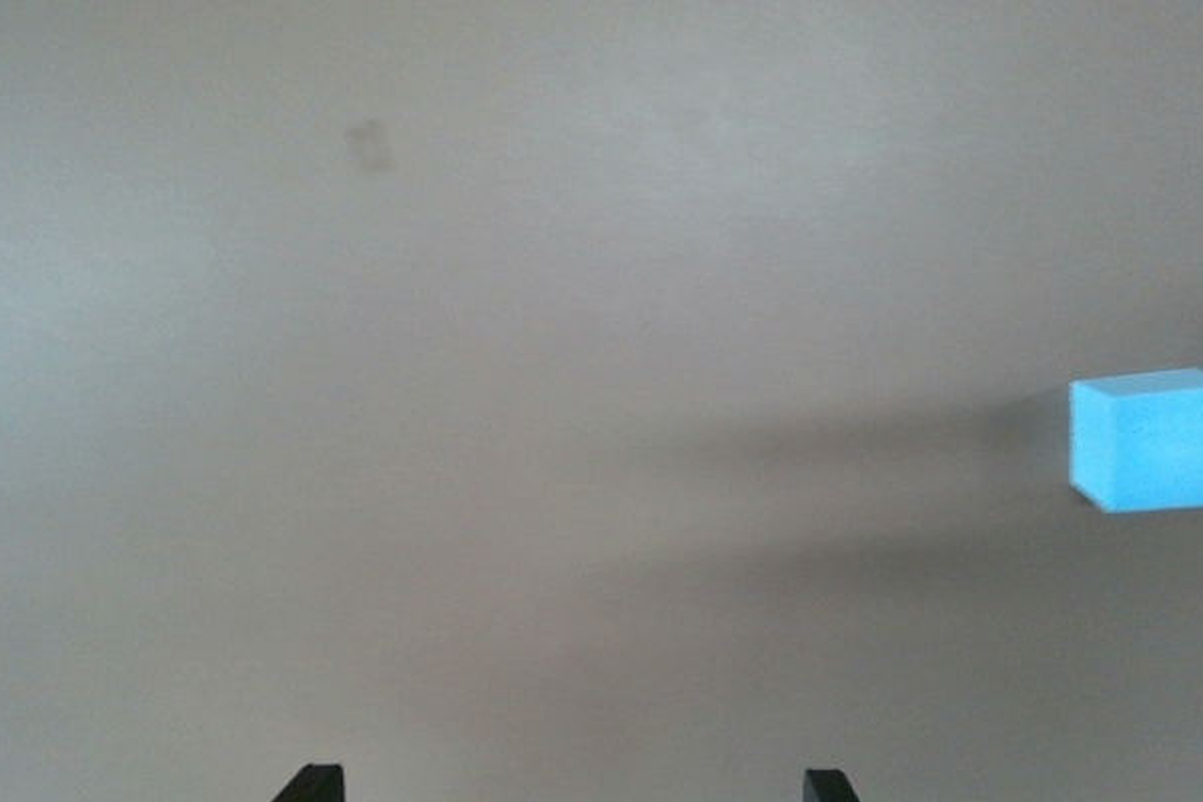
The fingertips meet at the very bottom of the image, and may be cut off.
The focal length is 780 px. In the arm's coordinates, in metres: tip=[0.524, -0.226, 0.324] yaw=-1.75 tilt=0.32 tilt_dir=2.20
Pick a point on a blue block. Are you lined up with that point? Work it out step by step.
Blue block: at (1161, 436)
Where the gripper would land: (729, 422)
Gap right in the picture ≈ 0.216 m
Gap up in the picture ≈ 0.012 m
Picture right, in the arm's axes = (cos(yaw), sin(yaw)) = (cos(-1.75), sin(-1.75)) = (-0.178, -0.984)
Picture up, in the arm's axes = (-sin(yaw), cos(yaw)) = (0.984, -0.178)
Move = gap right × picture right + gap up × picture up = 0.216 × (-0.178, -0.984) + 0.012 × (0.984, -0.178) = (-0.027, -0.215) m
New position = tip + move = (0.524, -0.226) + (-0.027, -0.215) = (0.497, -0.441) m
Distance to move = √((-0.027)² + (-0.215)²) = 0.217 m
Lined up (within 0.02 m)? 0.217 ≥ 0.02, so no
